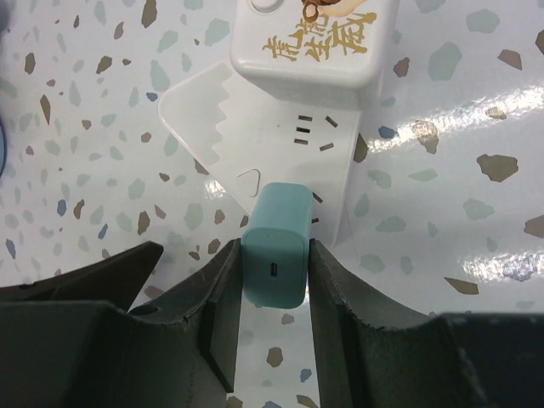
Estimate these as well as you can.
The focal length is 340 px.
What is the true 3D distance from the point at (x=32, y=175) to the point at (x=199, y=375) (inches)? 13.1 in.
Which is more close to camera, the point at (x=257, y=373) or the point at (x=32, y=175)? The point at (x=257, y=373).
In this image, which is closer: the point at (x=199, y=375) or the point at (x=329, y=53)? The point at (x=199, y=375).
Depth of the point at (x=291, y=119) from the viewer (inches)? 7.1 in.
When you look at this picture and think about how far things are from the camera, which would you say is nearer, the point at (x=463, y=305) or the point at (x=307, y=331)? The point at (x=463, y=305).
